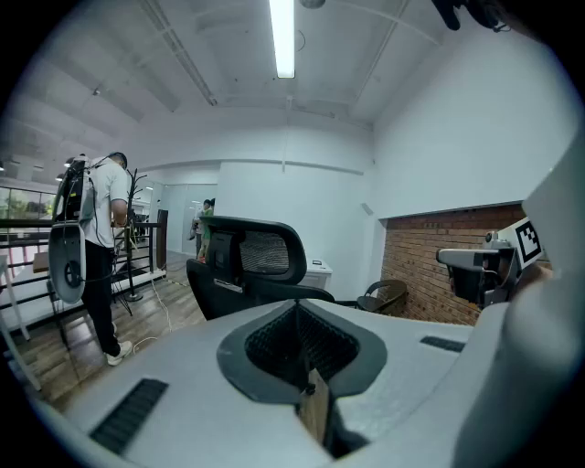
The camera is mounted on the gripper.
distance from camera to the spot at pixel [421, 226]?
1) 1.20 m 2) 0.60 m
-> 1) 1.20 m
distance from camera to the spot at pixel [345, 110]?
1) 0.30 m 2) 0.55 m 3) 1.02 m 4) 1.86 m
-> 4) 1.86 m
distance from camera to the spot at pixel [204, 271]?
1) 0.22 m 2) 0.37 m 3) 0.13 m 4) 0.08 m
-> 2) 0.37 m
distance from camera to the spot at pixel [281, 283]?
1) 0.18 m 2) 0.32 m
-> 2) 0.32 m
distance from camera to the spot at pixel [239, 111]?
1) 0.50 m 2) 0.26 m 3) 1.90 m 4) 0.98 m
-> 3) 1.90 m
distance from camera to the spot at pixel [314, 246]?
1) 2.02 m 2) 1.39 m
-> 1) 2.02 m
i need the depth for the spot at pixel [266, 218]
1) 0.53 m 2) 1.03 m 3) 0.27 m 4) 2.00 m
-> 4) 2.00 m
